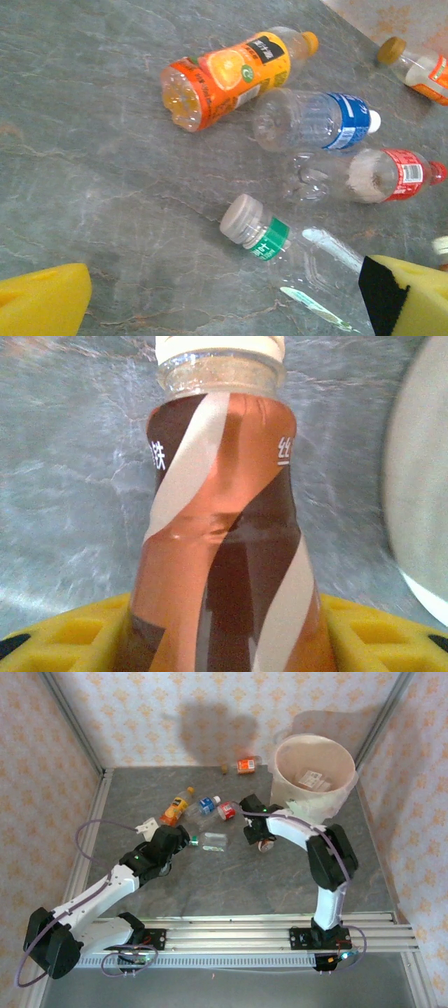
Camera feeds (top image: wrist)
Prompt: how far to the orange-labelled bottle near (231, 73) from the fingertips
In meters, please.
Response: 0.193

